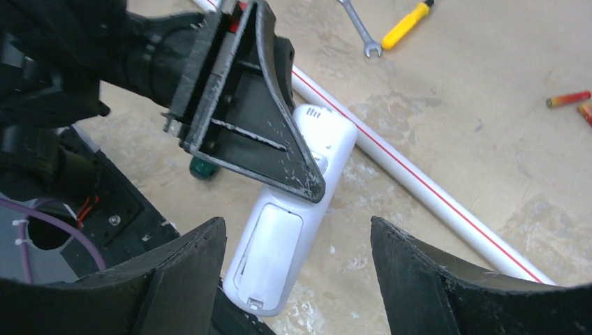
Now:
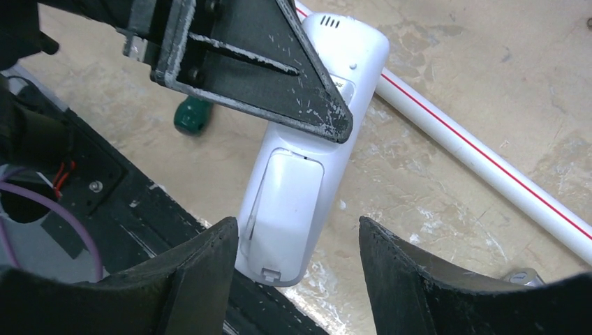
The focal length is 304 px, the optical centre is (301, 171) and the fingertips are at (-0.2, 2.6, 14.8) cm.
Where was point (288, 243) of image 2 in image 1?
[271, 279]
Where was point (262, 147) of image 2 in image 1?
[258, 200]
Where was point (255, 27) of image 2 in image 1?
[259, 115]
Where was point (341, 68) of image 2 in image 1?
[319, 147]
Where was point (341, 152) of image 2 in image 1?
[317, 209]
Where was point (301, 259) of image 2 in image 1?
[280, 293]
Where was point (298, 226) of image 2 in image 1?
[280, 266]
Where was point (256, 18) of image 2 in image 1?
[259, 108]
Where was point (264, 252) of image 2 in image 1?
[252, 285]
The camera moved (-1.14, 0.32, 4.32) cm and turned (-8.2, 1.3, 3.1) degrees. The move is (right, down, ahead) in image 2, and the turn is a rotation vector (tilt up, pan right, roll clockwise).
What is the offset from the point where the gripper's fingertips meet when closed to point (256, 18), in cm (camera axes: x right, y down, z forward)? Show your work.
Same point in image 1: (259, 108)
Lens distortion: small
Corrected for the turn = (259, 108) rotated by (8.2, -1.3, -3.1) degrees = (245, 63)
Shift in y = 63 − 18 = 45 px
Pixels from centre = 63 − 171 = -108 px
Depth = (focal length × move down − pixels from centre × move ahead) ÷ shift = (304 × 0.32 − (-108) × 4.32) ÷ 45 = (97.28 − (-466.56)) ÷ 45 = 563.84 ÷ 45 = 12.5 cm
Right of the camera = (x − centre x) × depth ÷ focal length = (256 − 301) × 12.5 ÷ 304 = -1.9 cm
Down from the camera = (y − centre y) × depth ÷ focal length = (18 − 171) × 12.5 ÷ 304 = -6.3 cm
From the fingertips = (right, down, depth) − fingertips = (-1.9, -6.3, 12.5) − (-0.2, 2.6, 14.8) = (-1.7, -8.9, -2.3) cm
If I closed now, would that point be between the fingertips? no
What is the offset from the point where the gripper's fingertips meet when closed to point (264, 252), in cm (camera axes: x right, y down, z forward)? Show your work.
Same point in image 1: (252, 285)
Lens distortion: small, but the parallax is too slight for a reliable depth
Depth ≈ 15.0 cm
Right of the camera = (x − centre x) × depth ÷ focal length = (264 − 301) × 15.0 ÷ 304 = -1.8 cm
Down from the camera = (y − centre y) × depth ÷ focal length = (252 − 171) × 15.0 ÷ 304 = 4.0 cm
From the fingertips = (right, down, depth) − fingertips = (-1.8, 4.0, 15.0) − (-0.2, 2.6, 14.8) = (-1.6, 1.4, 0.2) cm
If I closed now, would that point be between the fingertips? maybe
